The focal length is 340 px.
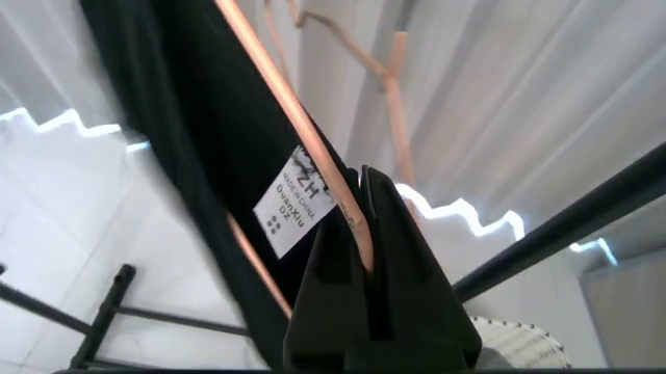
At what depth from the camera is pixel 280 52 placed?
0.818 meters

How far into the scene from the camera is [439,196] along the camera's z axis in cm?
117.3

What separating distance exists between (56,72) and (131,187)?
41.2 cm

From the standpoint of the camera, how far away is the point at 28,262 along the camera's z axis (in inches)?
39.36

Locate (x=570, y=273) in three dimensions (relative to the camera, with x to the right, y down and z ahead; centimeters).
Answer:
(90.2, 32.7, 126.2)

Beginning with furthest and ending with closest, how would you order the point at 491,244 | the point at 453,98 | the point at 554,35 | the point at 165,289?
the point at 491,244 → the point at 165,289 → the point at 453,98 → the point at 554,35

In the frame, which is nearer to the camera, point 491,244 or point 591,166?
point 591,166

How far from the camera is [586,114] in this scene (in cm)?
79.0

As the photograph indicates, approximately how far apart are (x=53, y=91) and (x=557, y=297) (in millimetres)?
1848

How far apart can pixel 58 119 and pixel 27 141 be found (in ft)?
0.481

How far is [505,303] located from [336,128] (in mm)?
845

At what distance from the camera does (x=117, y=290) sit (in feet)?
3.209

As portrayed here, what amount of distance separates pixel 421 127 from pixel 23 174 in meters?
1.338

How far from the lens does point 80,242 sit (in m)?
1.057

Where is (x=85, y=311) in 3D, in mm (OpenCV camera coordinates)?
(-714, 358, 956)

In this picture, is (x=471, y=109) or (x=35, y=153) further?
(x=35, y=153)

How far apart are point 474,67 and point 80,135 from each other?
133.7 centimetres

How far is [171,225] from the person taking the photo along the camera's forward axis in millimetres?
1133

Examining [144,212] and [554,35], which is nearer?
[554,35]

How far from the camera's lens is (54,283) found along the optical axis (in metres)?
0.983

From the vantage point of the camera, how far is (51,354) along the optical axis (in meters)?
0.887

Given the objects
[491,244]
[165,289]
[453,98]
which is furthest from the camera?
[491,244]

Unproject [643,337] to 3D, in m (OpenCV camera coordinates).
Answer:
(0.973, 0.470, 1.042)
